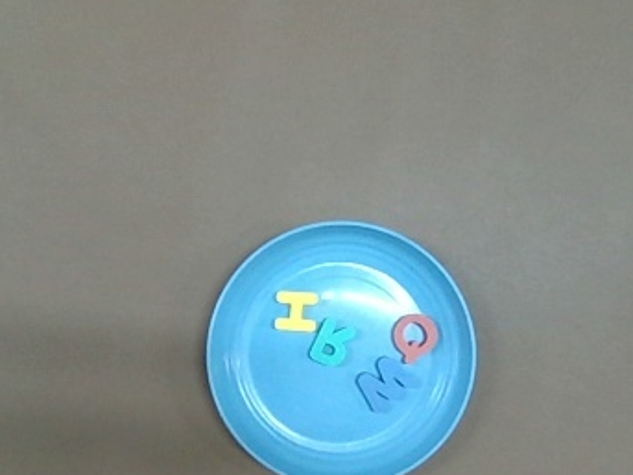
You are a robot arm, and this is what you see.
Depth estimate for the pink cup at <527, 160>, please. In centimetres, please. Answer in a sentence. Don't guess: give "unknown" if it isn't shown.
unknown
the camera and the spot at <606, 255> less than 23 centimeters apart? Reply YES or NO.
NO.
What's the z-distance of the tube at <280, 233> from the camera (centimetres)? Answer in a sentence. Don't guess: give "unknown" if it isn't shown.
unknown
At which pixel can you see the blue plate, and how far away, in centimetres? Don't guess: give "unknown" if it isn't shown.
<307, 424>, 53.1 centimeters
